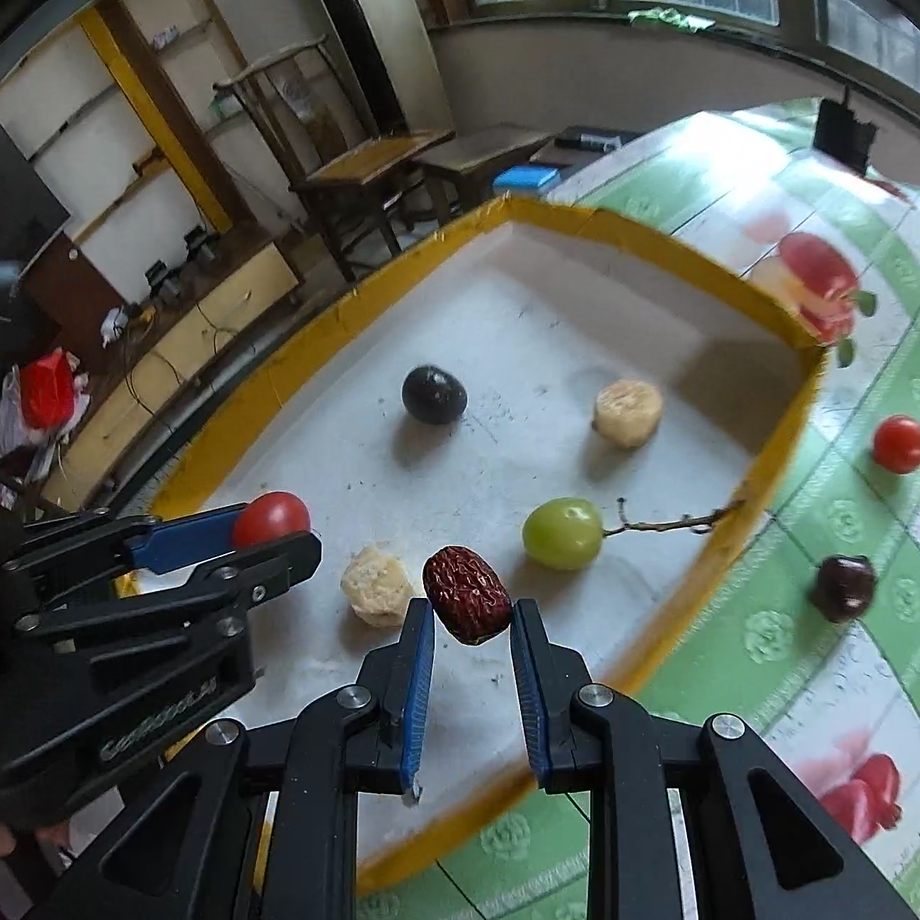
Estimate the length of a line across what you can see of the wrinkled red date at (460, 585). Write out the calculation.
True size ≈ 3.0 cm
Edge pixels: (438, 550), (494, 637)
Apparent size = √((494 − 438)² + (637 − 550)²) = 103 px
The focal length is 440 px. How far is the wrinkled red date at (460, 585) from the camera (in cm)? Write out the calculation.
Distance = focal length × true size ÷ apparent size = 440 × 3.0 ÷ 103 = 12.8 cm
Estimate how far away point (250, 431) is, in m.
0.194
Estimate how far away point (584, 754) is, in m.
0.066
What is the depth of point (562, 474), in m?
0.171
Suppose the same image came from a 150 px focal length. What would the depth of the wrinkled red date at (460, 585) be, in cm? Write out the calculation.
Distance = focal length × true size ÷ apparent size = 150 × 3.0 ÷ 103 = 4.4 cm
